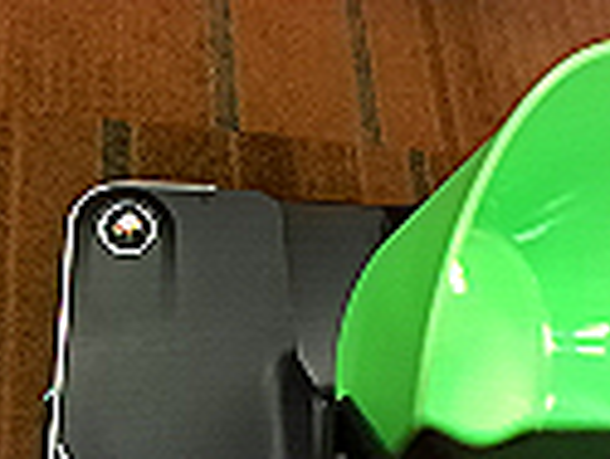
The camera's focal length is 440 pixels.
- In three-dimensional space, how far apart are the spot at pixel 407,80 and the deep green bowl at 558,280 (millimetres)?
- Best guess: 954 millimetres.
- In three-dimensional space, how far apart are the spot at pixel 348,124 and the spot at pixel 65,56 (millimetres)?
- Best guess: 545 millimetres.
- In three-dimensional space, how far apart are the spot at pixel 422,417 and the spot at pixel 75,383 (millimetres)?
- Best guess: 386 millimetres.
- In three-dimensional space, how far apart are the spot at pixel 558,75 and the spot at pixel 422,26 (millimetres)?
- Best guess: 1104 millimetres.
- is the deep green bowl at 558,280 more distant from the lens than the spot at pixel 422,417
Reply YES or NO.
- YES
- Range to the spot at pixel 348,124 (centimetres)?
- 94.8 centimetres, roughly.
